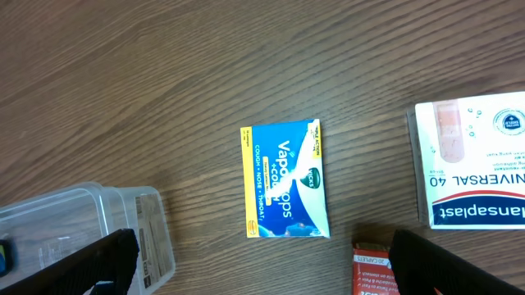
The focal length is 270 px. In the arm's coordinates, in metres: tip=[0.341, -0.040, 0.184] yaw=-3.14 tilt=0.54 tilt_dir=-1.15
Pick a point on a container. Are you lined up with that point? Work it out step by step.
Container: pixel (55, 222)
Where the gripper would land: (301, 193)
Error right in the image ~ -0.345 m
Error up in the image ~ -0.057 m
Image right, in the arm's axes = (cos(yaw), sin(yaw)) = (cos(-3.14), sin(-3.14)) = (-1.000, -0.002)
Image up, in the arm's axes = (-sin(yaw), cos(yaw)) = (0.002, -1.000)
Move = error right * image right + error up * image up = -0.345 * (-1.000, -0.002) + (-0.057) * (0.002, -1.000) = (0.345, 0.058) m
New position = tip + move = (0.341, -0.040) + (0.345, 0.058) = (0.686, 0.018) m
Length of the move = sqrt(0.345**2 + 0.058**2) = 0.350 m
Lined up (within 0.02 m)? 0.350 >= 0.02, so no
